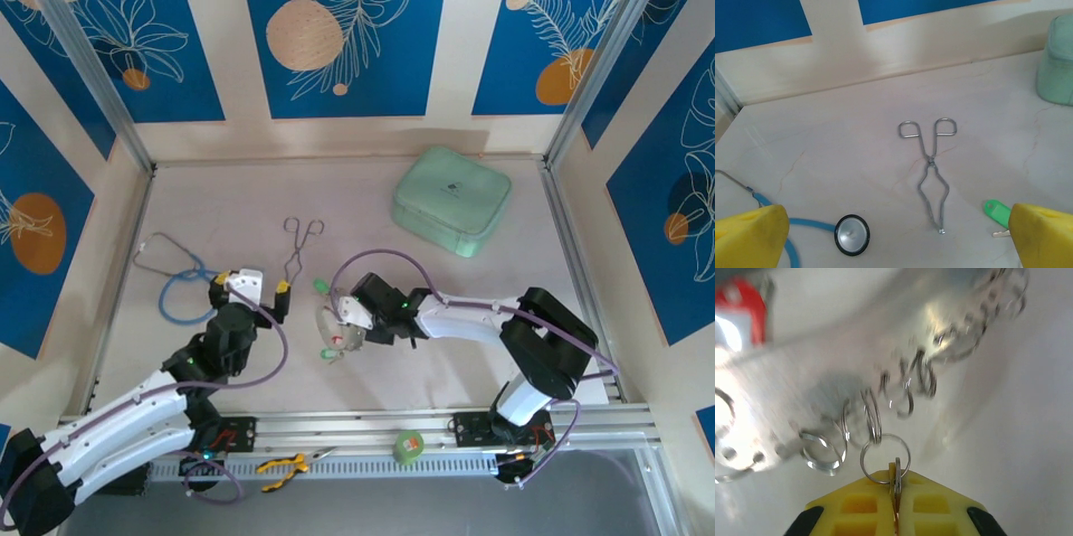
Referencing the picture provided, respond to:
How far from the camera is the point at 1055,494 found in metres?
0.16

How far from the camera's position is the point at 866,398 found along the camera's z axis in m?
0.10

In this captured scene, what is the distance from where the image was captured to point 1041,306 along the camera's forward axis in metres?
0.13

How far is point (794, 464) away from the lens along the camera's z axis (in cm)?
9.8

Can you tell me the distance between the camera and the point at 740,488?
9.2cm

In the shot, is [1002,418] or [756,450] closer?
[756,450]

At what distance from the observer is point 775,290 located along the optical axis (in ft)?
0.29

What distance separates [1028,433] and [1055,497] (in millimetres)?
59

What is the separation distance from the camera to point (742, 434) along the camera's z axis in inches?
3.54

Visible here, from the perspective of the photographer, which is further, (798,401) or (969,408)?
(969,408)

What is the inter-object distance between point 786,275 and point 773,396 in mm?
49

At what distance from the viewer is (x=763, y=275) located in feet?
0.28

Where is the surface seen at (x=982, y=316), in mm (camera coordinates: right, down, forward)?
(48, -46, 121)

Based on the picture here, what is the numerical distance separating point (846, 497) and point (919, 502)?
2.3 centimetres

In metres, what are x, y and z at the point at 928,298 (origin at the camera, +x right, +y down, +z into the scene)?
(0.017, -0.051, 0.109)

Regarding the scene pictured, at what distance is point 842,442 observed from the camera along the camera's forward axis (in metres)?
0.10

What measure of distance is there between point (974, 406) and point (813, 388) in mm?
86

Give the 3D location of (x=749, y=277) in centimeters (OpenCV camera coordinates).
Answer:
(-5.5, -4.8, 8.4)

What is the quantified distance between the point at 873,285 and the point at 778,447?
82 mm

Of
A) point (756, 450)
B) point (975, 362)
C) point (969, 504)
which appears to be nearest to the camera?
point (969, 504)

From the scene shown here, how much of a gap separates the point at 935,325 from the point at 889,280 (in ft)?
0.10

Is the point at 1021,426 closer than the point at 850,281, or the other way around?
the point at 850,281

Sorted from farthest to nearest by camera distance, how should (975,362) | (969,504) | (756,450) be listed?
(975,362) > (756,450) > (969,504)
